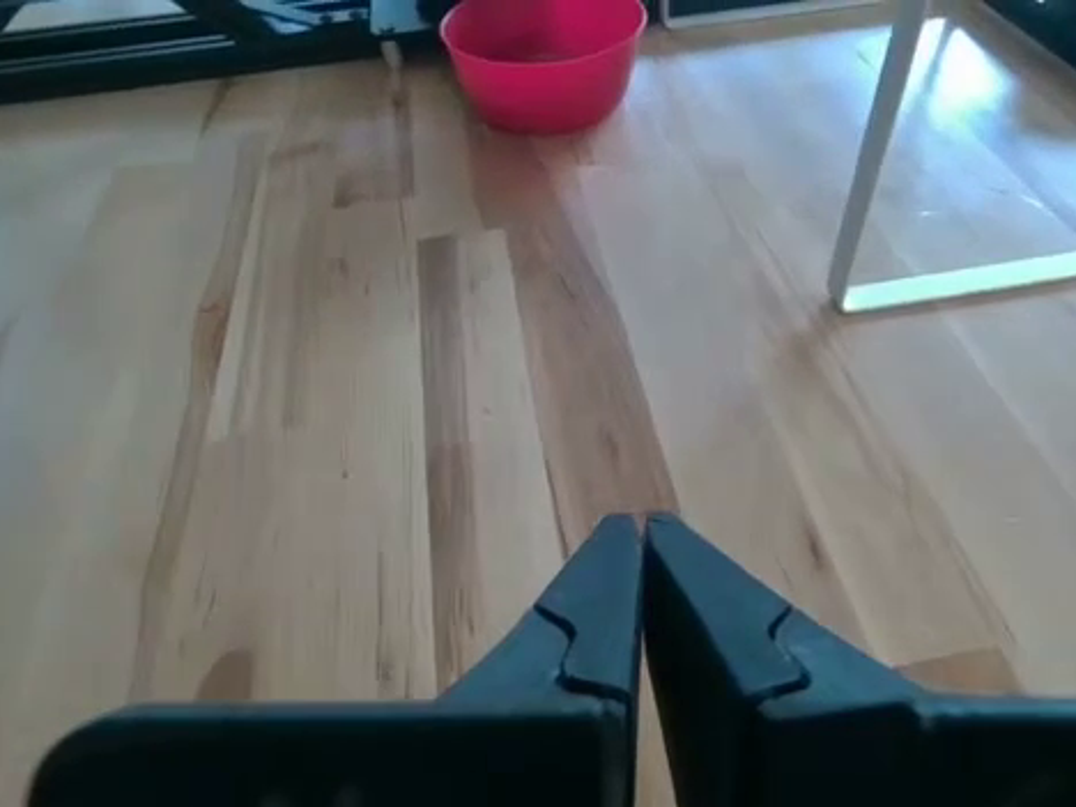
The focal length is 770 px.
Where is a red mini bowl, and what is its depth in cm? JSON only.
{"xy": [564, 90], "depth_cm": 41.2}
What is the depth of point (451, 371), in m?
0.32
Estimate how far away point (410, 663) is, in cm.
23.7
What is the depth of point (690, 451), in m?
0.28
